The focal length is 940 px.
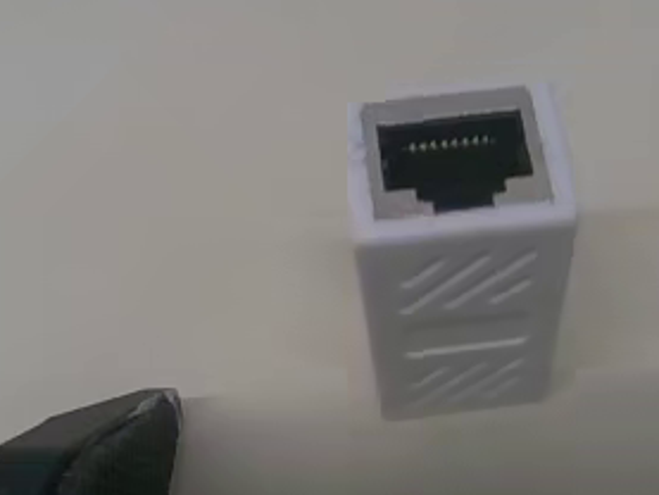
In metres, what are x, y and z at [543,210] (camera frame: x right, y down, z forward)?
(0.019, -0.003, 0.084)

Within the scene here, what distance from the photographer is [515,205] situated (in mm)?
86

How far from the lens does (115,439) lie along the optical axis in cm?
8.3

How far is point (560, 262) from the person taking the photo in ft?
0.289

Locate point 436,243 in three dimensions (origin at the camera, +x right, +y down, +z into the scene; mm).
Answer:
(10, 0, 86)

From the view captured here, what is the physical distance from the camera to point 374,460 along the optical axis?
0.106 meters

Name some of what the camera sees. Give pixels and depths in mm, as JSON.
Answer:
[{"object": "white coupler", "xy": [462, 243], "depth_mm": 86}]

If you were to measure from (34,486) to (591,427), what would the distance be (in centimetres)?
6.3

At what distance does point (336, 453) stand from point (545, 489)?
24 mm

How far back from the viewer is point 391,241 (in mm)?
86

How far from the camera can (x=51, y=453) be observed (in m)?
0.075

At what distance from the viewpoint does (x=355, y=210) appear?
8.9 centimetres

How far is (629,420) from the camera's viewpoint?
0.347 ft
